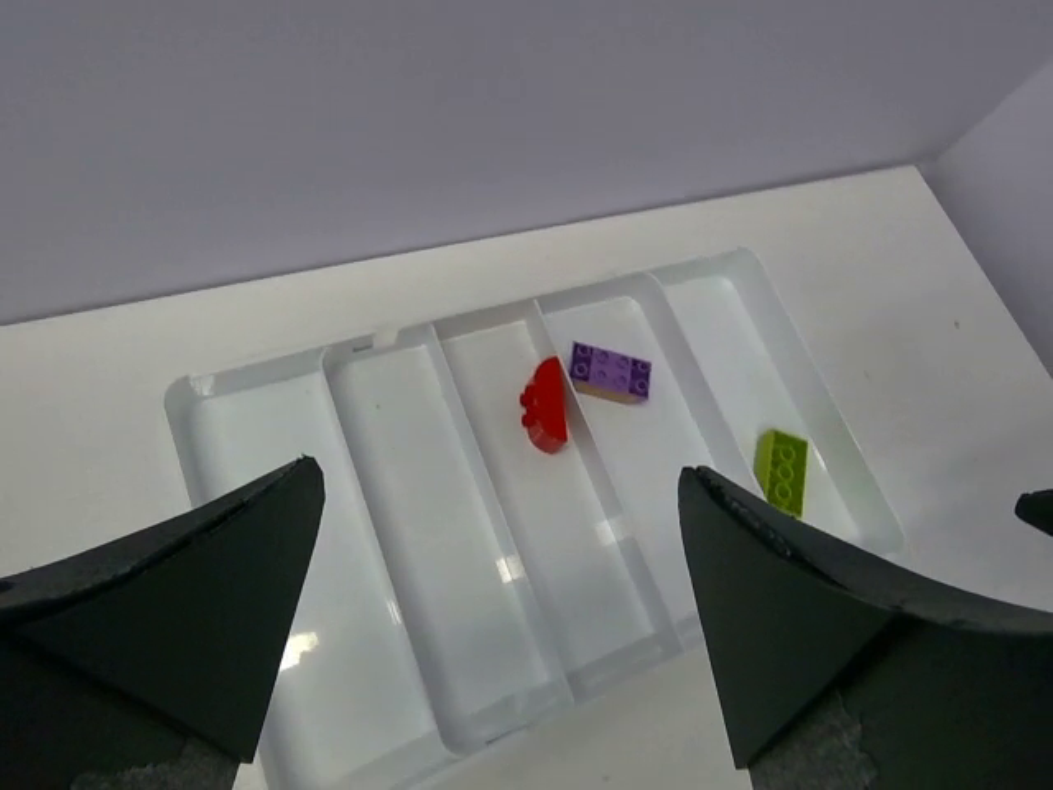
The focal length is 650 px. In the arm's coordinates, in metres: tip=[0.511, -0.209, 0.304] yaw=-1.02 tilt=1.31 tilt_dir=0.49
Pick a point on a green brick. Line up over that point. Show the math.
Green brick: at (780, 461)
Where the gripper would land: (411, 609)
Error right in the image ≈ 0.269 m
Error up in the image ≈ 0.117 m
Image right, in the arm's axes = (cos(yaw), sin(yaw)) = (cos(-1.02), sin(-1.02)) = (0.523, -0.852)
Image up, in the arm's axes = (-sin(yaw), cos(yaw)) = (0.852, 0.523)
Move = error right × image right + error up × image up = 0.269 × (0.523, -0.852) + 0.117 × (0.852, 0.523) = (0.240, -0.168) m
New position = tip + move = (0.511, -0.209) + (0.240, -0.168) = (0.751, -0.377) m
Distance to move = √(0.240² + (-0.168)²) = 0.293 m
Already lined up (within 0.02 m)? 0.293 ≥ 0.02, so no
